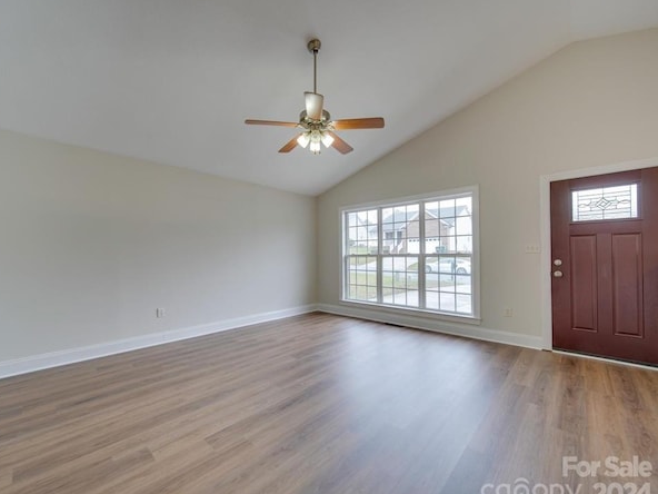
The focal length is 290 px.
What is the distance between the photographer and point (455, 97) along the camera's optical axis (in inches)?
158

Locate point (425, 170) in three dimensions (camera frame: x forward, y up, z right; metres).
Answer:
(4.71, 1.21, 1.53)

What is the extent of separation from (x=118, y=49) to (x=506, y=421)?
13.9 feet

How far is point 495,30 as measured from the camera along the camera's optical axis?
3.08 meters

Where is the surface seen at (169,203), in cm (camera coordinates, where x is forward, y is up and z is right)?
(414, 63, -231)

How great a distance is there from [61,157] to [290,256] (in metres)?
3.65

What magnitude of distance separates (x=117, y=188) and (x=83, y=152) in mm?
500

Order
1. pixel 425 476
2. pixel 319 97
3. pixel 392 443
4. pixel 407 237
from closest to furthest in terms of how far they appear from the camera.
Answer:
pixel 425 476
pixel 392 443
pixel 319 97
pixel 407 237

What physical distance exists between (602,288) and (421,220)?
2.34 m

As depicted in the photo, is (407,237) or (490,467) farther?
(407,237)

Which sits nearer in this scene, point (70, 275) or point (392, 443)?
point (392, 443)

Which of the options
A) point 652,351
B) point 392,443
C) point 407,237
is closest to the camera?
point 392,443

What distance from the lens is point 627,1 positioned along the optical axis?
9.42 feet

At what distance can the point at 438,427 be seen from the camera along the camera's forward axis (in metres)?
2.03

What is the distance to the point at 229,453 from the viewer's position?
175 cm

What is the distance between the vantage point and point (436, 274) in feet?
15.3

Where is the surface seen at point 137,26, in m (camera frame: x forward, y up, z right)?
(2.30, 1.75, -1.52)

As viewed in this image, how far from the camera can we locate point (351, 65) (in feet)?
10.3

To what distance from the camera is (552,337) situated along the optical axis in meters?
3.60

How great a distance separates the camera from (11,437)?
6.24 ft

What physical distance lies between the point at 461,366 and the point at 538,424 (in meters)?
1.06

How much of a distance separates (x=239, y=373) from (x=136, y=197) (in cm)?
272

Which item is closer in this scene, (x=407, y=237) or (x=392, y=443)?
(x=392, y=443)
